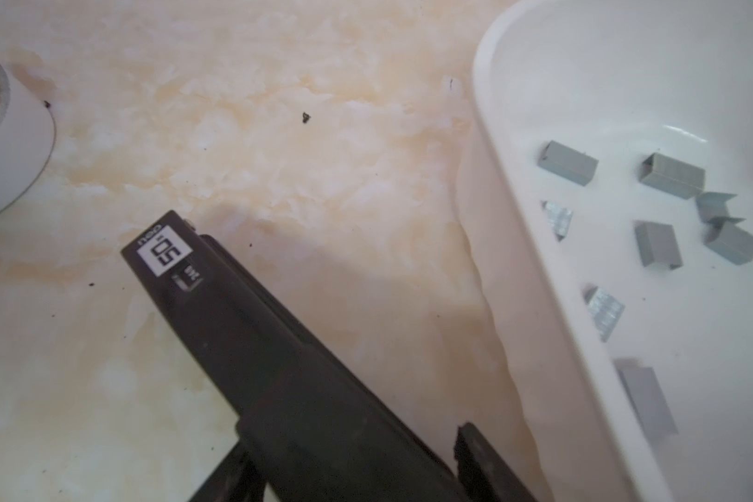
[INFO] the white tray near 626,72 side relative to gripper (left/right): right
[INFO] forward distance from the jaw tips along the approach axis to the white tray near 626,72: 99mm
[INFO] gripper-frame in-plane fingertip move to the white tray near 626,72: right 123mm, up 96mm
